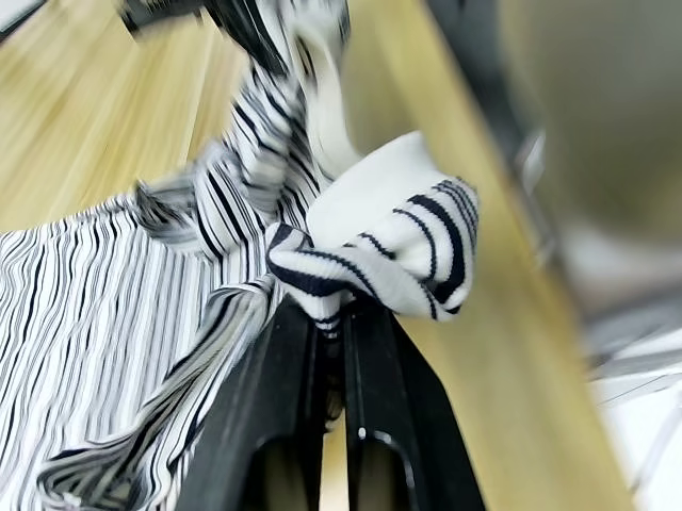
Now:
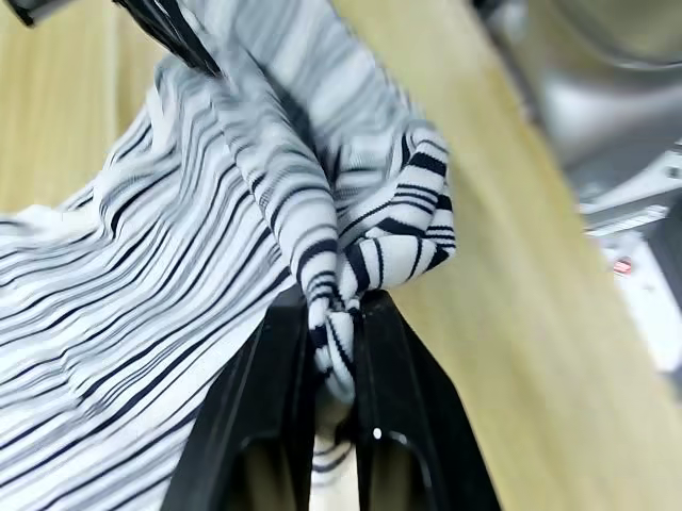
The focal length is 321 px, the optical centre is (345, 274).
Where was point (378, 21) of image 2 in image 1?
hidden
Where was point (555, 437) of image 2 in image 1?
out of view
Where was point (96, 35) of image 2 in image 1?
[177, 138]
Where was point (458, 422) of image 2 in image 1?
on the gripper
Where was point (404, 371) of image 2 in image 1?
on the gripper
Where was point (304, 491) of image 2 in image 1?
on the gripper
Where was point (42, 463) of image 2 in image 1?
out of view
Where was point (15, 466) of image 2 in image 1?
out of view
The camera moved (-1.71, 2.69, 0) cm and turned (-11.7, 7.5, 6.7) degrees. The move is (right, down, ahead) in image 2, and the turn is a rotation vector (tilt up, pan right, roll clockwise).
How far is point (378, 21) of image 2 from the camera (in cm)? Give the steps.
Same point in image 1: hidden, so can't triangulate
Depth ≈ 19.8 cm
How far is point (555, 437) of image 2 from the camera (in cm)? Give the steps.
Same point in image 1: out of view, so can't triangulate
Depth ≈ 12.2 cm
